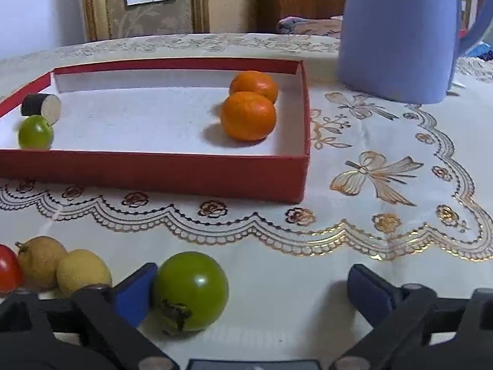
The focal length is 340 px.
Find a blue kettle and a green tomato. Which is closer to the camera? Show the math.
Blue kettle: pixel (399, 49), depth ≈ 32.5 cm
Green tomato: pixel (189, 285), depth ≈ 11.3 cm
Compare the depths: 11.3 < 32.5
Closer: green tomato
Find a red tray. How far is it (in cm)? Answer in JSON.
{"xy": [137, 124], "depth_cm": 29.7}
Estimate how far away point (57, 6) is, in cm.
81.2
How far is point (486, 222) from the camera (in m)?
0.189
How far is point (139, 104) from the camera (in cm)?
33.2
